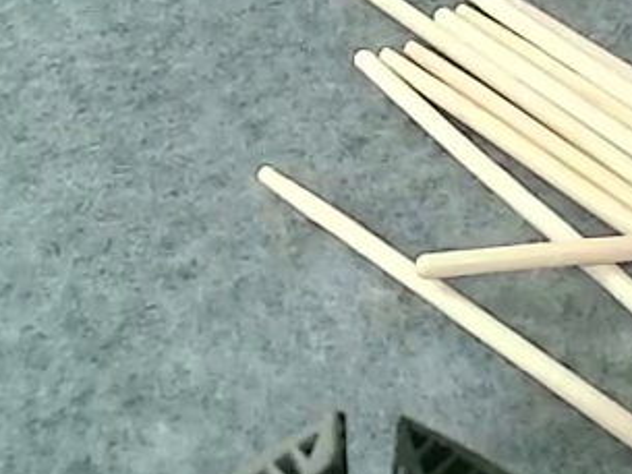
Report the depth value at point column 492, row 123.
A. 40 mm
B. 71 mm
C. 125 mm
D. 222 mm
D.
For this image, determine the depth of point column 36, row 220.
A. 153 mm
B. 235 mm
B.
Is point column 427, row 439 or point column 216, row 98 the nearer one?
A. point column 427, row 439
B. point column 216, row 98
A.
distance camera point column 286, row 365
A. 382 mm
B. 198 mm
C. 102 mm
B.
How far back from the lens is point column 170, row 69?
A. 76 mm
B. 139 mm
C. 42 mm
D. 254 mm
D.
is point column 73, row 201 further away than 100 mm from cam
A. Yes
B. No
A.
